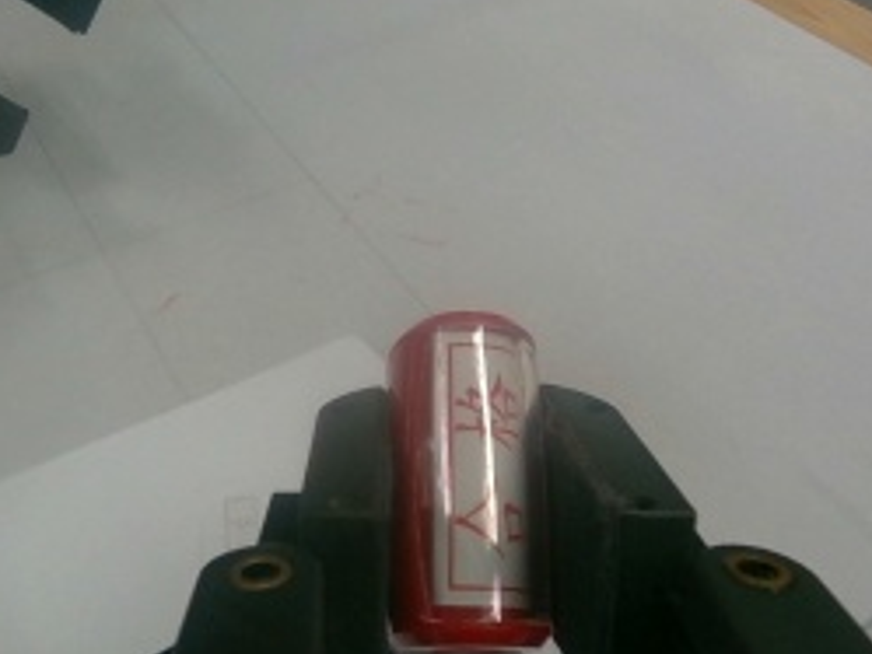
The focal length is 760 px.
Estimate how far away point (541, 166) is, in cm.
33.5
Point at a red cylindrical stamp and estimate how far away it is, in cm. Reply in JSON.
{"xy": [464, 386], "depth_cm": 9.7}
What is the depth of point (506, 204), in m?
0.318
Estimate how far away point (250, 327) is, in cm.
27.3
